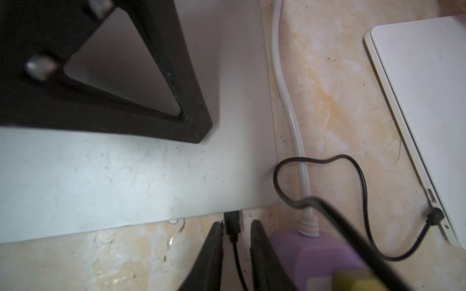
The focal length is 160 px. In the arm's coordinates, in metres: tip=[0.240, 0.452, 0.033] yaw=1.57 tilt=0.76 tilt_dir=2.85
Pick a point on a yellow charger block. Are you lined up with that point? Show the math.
Yellow charger block: at (350, 280)
Spot straight below the gripper: (231, 232)
Gap right in the image ≈ 0.056 m
Gap up in the image ≈ -0.018 m
Image right, in the arm's axes = (cos(yaw), sin(yaw)) = (cos(1.57), sin(1.57)) = (0.001, 1.000)
Image up, in the arm's axes = (-sin(yaw), cos(yaw)) = (-1.000, 0.001)
Move = gap right × image right + gap up × image up = 0.056 × (0.001, 1.000) + (-0.018) × (-1.000, 0.001) = (0.018, 0.056) m
New position = tip + move = (0.240, 0.452) + (0.018, 0.056) = (0.258, 0.508) m
Distance to move = √(0.018² + 0.056²) = 0.059 m
Lined up (within 0.02 m)? 0.059 ≥ 0.02, so no
